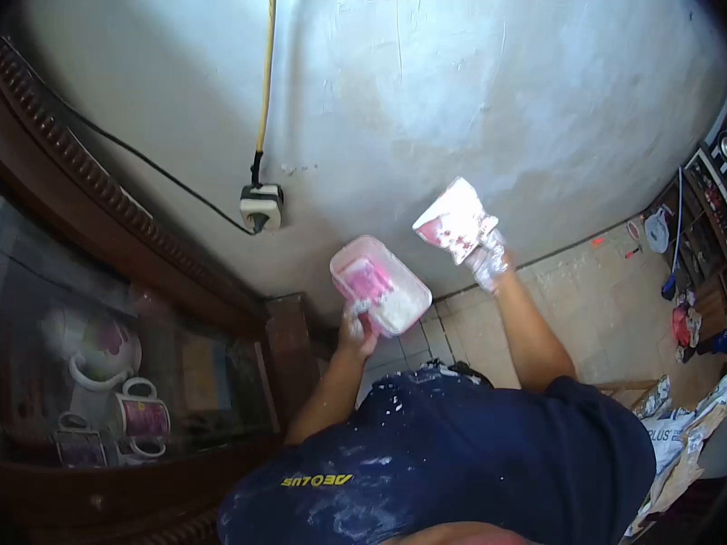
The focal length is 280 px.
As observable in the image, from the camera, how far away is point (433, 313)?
4.895 feet

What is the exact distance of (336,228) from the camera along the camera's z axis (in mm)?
644

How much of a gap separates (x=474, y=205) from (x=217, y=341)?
1.879 ft

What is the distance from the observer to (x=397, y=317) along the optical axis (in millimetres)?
535

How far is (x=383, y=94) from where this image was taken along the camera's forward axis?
0.36 metres

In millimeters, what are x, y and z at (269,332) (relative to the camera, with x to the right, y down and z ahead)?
(-270, 174, 767)

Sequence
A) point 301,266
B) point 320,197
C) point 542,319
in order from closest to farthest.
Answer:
point 542,319, point 320,197, point 301,266

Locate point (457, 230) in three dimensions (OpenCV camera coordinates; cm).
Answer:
(16.3, -7.2, 46.1)

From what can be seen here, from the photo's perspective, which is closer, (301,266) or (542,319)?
(542,319)

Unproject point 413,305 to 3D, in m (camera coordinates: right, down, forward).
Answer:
(0.102, 0.066, 0.560)

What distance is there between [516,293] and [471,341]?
108.7 centimetres

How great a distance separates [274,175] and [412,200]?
327 mm

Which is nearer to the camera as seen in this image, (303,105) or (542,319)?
(303,105)

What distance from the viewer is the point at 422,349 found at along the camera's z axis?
54.19 inches

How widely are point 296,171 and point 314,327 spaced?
0.66 m

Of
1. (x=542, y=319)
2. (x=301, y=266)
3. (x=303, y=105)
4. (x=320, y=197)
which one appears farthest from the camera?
(x=301, y=266)

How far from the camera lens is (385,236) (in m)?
0.73

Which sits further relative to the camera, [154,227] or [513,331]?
[513,331]

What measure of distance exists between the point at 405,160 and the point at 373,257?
218 mm

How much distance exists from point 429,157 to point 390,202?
142 mm

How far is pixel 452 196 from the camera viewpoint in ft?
1.49

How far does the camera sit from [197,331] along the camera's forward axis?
0.46 meters

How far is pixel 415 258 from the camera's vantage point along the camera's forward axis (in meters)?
0.91
